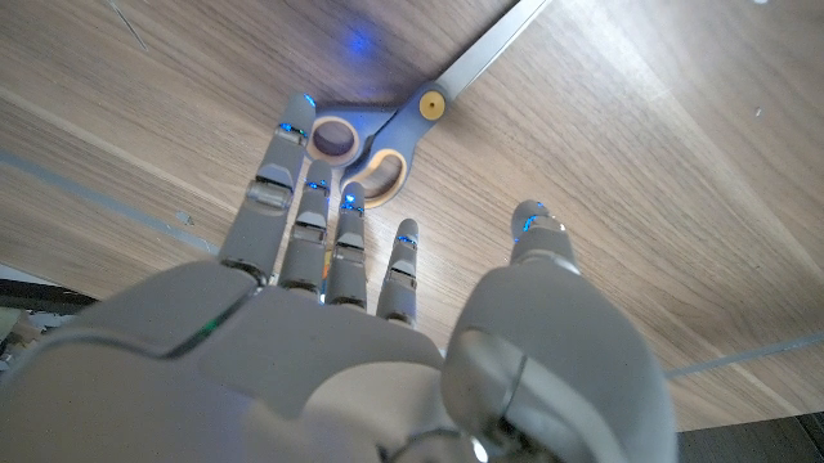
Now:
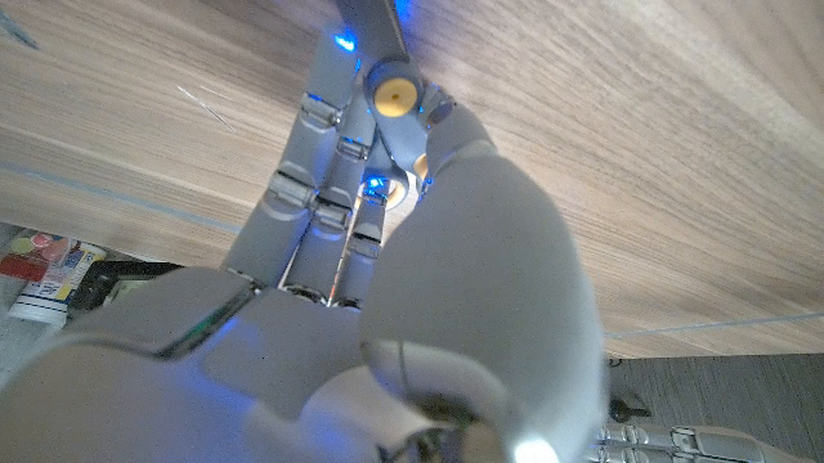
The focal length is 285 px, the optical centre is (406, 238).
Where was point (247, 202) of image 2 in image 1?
[157, 169]
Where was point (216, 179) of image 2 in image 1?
[117, 125]
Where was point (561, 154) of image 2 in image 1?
[482, 116]
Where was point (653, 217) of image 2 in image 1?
[571, 213]
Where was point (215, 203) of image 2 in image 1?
[111, 167]
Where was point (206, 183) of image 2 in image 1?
[103, 130]
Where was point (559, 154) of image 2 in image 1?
[480, 116]
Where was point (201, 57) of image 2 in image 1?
out of view
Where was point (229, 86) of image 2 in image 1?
out of view
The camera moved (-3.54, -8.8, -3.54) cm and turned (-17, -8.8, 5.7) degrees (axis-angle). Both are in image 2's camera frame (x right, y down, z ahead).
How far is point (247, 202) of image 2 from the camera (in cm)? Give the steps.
Same point in image 1: (157, 169)
Lens distortion: small
With the camera's turn undone = (157, 169) rotated by (17, 8.8, -5.7) degrees = (196, 109)
Disparity in y = 109 - 202 = -93 px
Pixels from centre = 109 - 238 = -129 px
Depth = (focal length * move down - pixels from centre * move ahead) / disparity = (285 * (-8.8) - (-129) * (-3.54)) / (-93) = (-2508 - 456.66) / (-93) = -2964.66 / (-93) = 31.9 cm
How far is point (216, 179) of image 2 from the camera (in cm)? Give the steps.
Same point in image 1: (117, 125)
Lens distortion: small, but non-square pixels can throw off triangulation
Estimated depth ≈ 28.8 cm
